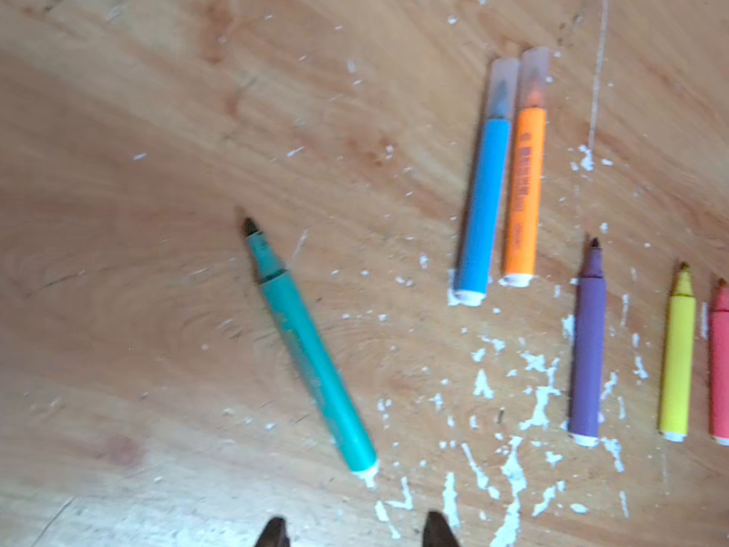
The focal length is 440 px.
Operator: If the arm must grab whichever item is horizontally nearer the left edge of the image, which does it take, the green pen at 311,353 or the blue pen at 481,203?
Robot: The green pen.
Operator: Suppose the picture is mirrored top-to-bottom. Is the green pen at 311,353 then to the right or left of the blue pen at 481,203?
Robot: Left.
